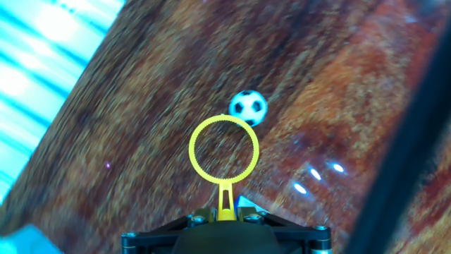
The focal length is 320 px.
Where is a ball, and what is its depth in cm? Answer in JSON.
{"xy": [248, 106], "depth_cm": 29.4}
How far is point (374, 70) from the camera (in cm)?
32.1
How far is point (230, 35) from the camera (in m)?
0.322
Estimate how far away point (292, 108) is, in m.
0.328
